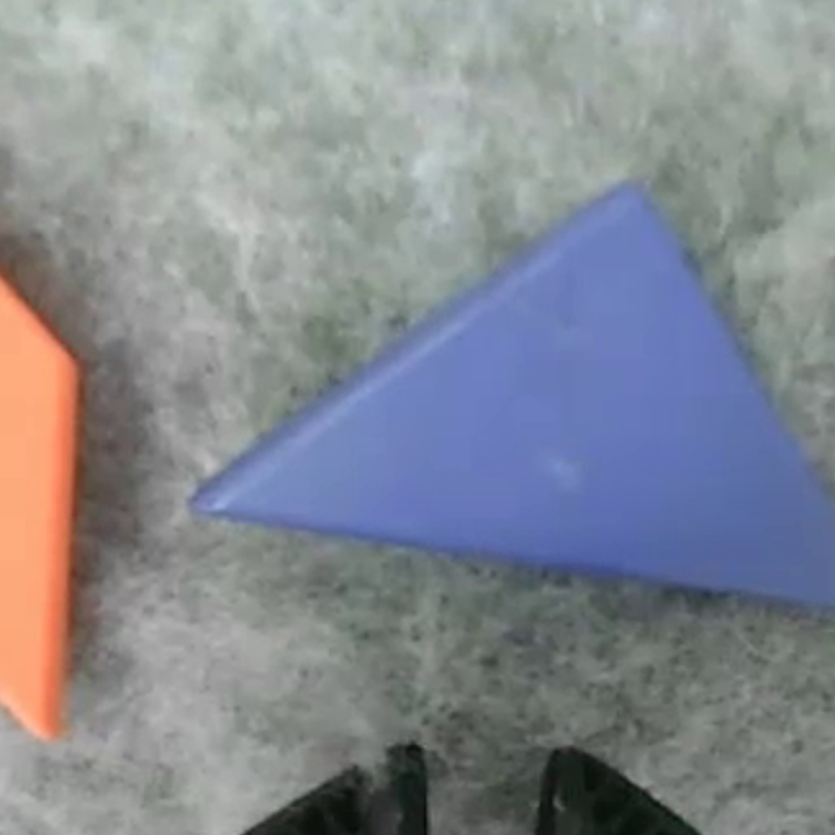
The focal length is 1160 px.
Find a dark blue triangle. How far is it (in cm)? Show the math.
Position in the image: (571, 420)
Edges: (539, 563), (592, 204)
Span in pixels = √((592 - 539)² + (563 - 204)²) = 363 px
Actual span ≈ 3.1 cm
Distance from the camera = focal length × actual span / span in pixels = 1160 × 3.1 / 363 = 9.9 cm
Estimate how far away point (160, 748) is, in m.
0.12
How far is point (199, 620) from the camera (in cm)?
11.6
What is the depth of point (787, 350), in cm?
11.3
